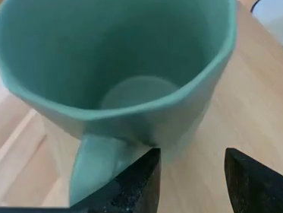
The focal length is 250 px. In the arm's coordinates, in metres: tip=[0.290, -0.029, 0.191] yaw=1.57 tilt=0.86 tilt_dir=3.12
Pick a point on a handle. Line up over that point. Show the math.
Handle: pixel (95, 173)
Where the gripper would land: (181, 191)
Gap right in the image ≈ -0.036 m
Gap up in the image ≈ -0.014 m (as if seen from straight overhead; perspective puts the point's pixel above the landing spot)
Image right, in the arm's axes = (cos(yaw), sin(yaw)) = (cos(1.57), sin(1.57)) = (0.001, 1.000)
Image up, in the arm's axes = (-sin(yaw), cos(yaw)) = (-1.000, 0.001)
Move = gap right · image right + gap up · image up = -0.036 · (0.001, 1.000) + (-0.014) · (-1.000, 0.001) = (0.014, -0.036) m
Target = tip + move = (0.290, -0.029) + (0.014, -0.036) = (0.304, -0.065) m
Length of the move = √(0.014² + (-0.036)²) = 0.039 m
Lined up before moving (within 0.02 m)? 0.039 ≥ 0.02, so no
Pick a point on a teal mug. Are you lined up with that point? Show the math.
Teal mug: pixel (114, 51)
Where the gripper would land: (181, 191)
Gap right in the image ≈ -0.044 m
Gap up in the image ≈ 0.073 m
Image right, in the arm's axes = (cos(yaw), sin(yaw)) = (cos(1.57), sin(1.57)) = (0.001, 1.000)
Image up, in the arm's axes = (-sin(yaw), cos(yaw)) = (-1.000, 0.001)
Move = gap right · image right + gap up · image up = -0.044 · (0.001, 1.000) + 0.073 · (-1.000, 0.001) = (-0.073, -0.044) m
Target = tip + move = (0.290, -0.029) + (-0.073, -0.044) = (0.217, -0.073) m
Length of the move = √((-0.073)² + (-0.044)²) = 0.085 m
Lined up (within 0.02 m)? 0.085 ≥ 0.02, so no
